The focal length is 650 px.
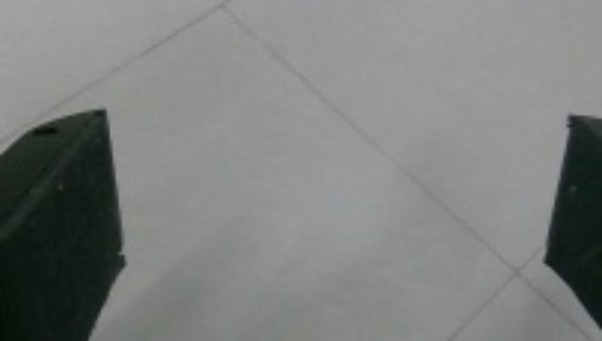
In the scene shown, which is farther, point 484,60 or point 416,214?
point 484,60

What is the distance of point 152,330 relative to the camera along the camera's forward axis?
11.8 centimetres

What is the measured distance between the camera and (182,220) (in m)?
0.130

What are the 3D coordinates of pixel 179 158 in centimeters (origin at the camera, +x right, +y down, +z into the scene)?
(-2.6, -0.2, 13.7)

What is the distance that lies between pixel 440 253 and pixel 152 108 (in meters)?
0.069

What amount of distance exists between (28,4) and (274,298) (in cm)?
9.3

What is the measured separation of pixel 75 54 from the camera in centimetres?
14.8

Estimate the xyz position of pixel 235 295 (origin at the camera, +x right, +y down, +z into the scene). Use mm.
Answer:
(-13, 24, 122)

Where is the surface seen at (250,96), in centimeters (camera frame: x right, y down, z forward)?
(-1.1, -1.6, 14.6)

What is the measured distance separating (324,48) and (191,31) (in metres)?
0.032

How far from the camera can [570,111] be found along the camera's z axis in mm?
149

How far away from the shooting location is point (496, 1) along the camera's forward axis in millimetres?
164

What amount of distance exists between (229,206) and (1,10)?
75mm

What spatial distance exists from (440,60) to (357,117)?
0.026 metres

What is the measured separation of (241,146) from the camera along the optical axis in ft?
0.458

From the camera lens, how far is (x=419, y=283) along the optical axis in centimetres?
12.6

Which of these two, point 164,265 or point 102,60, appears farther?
point 102,60

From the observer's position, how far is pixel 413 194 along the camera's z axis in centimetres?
13.6

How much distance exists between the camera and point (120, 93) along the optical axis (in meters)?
0.144

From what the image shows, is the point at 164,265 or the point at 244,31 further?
the point at 244,31

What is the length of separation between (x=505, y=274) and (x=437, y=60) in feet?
0.178
